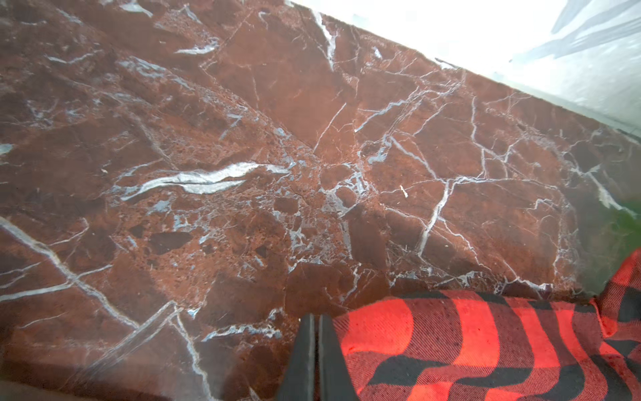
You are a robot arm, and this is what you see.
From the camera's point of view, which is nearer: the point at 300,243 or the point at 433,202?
The point at 300,243
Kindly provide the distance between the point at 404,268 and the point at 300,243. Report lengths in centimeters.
9.7 cm
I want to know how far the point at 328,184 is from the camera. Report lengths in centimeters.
20.2 cm
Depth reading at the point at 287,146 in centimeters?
20.0 cm
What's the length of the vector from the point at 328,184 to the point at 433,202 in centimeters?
10.8 cm
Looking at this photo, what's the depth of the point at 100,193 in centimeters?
16.3 cm
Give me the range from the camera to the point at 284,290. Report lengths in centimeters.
17.8 cm
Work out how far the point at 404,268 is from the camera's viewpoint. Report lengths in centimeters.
20.4 cm
